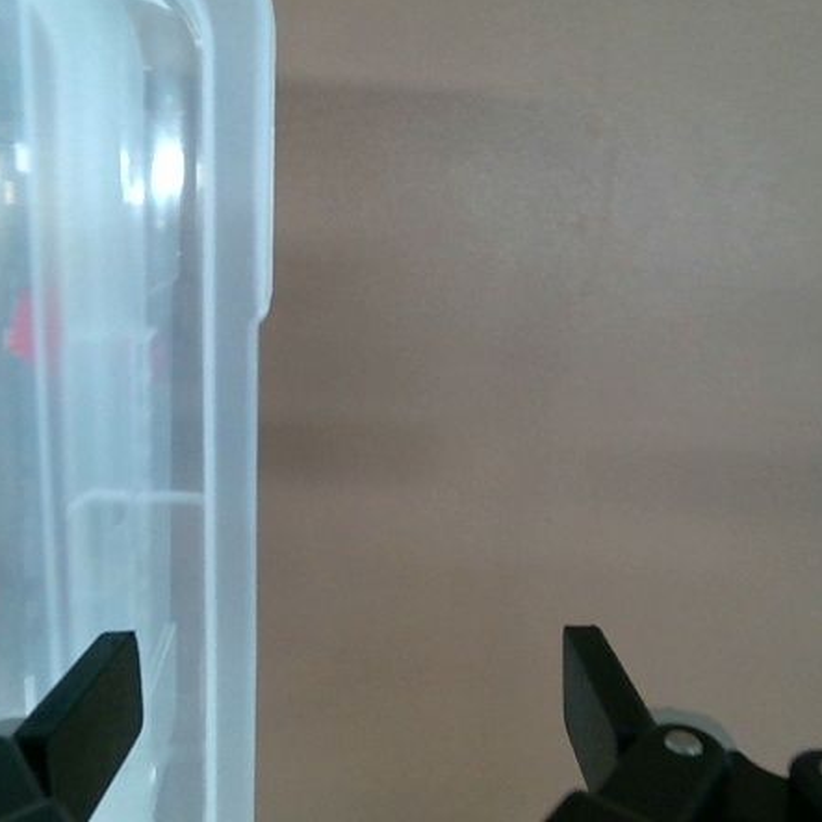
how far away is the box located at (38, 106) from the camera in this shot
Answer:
29.7 cm
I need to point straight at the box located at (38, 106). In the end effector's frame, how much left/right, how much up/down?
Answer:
left: 13.9 cm / up: 15.7 cm
